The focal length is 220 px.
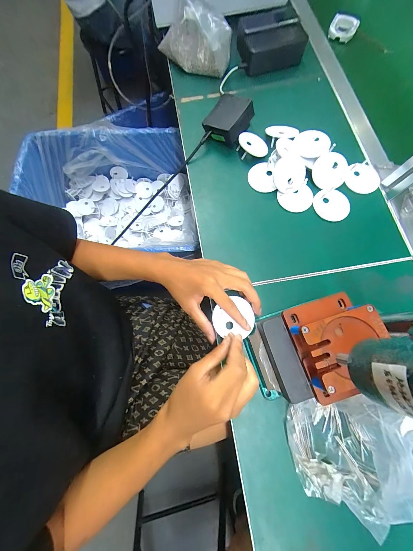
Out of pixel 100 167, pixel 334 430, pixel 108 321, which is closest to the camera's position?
pixel 334 430

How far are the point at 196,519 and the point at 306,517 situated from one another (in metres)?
0.91

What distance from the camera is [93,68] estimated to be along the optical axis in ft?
3.15

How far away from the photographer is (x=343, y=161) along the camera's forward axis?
39.5 centimetres

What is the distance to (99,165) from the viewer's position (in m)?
0.68

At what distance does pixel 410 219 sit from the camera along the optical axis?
14.87 inches

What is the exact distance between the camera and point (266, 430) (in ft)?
1.02

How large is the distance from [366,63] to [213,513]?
61.57 inches

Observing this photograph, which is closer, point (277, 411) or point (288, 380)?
point (288, 380)

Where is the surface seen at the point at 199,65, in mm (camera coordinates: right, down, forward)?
(-17, -440, 435)

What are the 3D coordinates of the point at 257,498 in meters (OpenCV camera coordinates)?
(0.065, 0.284, 0.292)

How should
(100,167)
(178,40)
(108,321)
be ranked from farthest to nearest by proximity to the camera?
(100,167)
(178,40)
(108,321)

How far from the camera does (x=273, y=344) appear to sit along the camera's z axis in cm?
29.0

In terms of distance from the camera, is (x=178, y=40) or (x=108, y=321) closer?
(x=108, y=321)

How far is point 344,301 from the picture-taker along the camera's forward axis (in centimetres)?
28.1

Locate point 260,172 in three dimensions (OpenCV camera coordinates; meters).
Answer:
(0.103, -0.197, 0.407)

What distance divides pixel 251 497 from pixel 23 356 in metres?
0.32

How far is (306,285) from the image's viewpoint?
361 millimetres

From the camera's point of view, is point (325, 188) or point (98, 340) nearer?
point (98, 340)

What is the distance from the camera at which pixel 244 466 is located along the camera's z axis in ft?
0.99

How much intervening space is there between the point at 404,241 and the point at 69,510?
620mm

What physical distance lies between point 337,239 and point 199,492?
107.3cm

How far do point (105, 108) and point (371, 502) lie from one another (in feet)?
5.71
